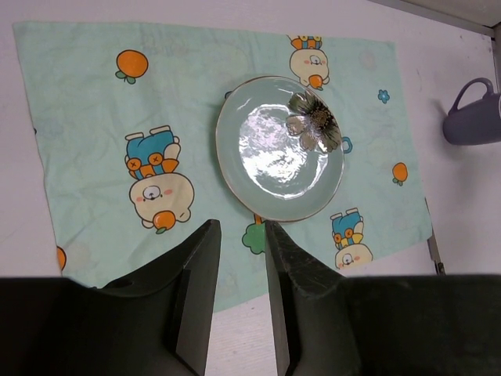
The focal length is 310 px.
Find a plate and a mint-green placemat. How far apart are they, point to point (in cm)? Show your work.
Plate: pixel (284, 182), depth ≈ 42.1 cm
Mint-green placemat: pixel (105, 82), depth ≈ 34.2 cm
Gap across the image ≈ 23.7 cm
Depth gap = 42.1 - 34.2 = 7.9 cm
Distance = √(gap across the image² + depth gap²) = √(23.7² + 7.9²) = 25.0 cm
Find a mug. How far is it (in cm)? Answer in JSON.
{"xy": [473, 124], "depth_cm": 53.1}
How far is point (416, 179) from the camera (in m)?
0.541
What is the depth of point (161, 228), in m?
0.352
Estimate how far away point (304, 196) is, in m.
0.429
